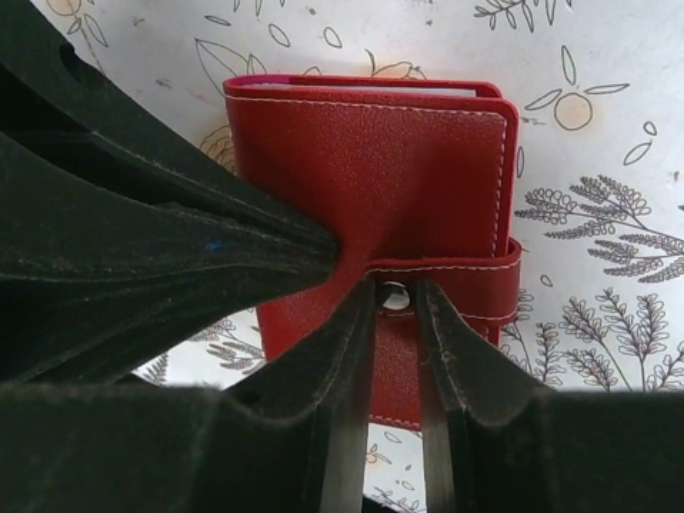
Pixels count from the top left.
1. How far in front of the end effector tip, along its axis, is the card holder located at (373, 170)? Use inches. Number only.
0.8
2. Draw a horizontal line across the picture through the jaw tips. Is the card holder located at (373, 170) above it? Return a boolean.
True
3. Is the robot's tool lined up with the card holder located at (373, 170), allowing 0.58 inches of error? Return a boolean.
False
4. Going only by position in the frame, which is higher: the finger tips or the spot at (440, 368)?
The finger tips
